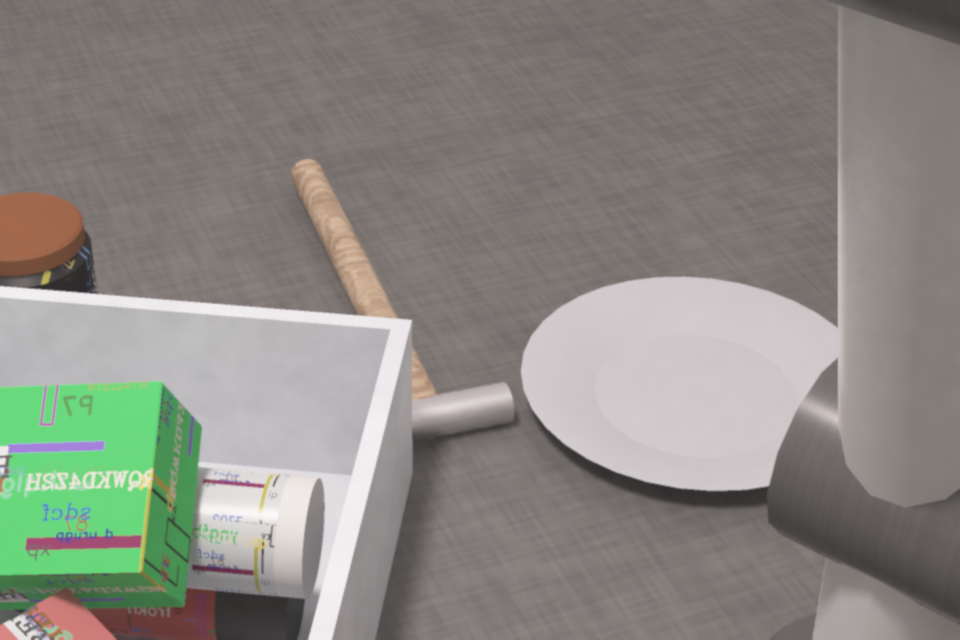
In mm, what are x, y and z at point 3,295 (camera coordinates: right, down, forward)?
(-290, -15, 1138)

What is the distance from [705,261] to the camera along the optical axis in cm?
140.1

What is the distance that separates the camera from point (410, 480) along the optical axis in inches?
46.75

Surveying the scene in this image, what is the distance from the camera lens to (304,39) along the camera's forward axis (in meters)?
1.685

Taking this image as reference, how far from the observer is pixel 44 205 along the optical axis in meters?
1.215

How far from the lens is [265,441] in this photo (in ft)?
3.868

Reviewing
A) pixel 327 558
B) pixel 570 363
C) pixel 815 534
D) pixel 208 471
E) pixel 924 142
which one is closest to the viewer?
pixel 924 142

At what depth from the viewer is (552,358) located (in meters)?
1.274

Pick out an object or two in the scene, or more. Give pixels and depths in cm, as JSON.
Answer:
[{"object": "plate", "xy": [677, 378], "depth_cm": 127.5}]

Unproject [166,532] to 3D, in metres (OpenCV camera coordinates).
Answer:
(-0.155, 0.105, 0.926)

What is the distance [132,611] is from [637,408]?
38.0 cm

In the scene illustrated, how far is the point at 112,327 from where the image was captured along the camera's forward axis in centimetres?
114.0

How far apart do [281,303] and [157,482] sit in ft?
1.442

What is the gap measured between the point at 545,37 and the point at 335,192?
324 mm

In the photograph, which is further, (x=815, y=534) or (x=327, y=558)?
(x=327, y=558)

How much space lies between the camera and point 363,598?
1.010 metres

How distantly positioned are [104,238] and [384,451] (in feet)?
1.481

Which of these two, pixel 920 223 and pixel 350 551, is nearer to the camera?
pixel 920 223
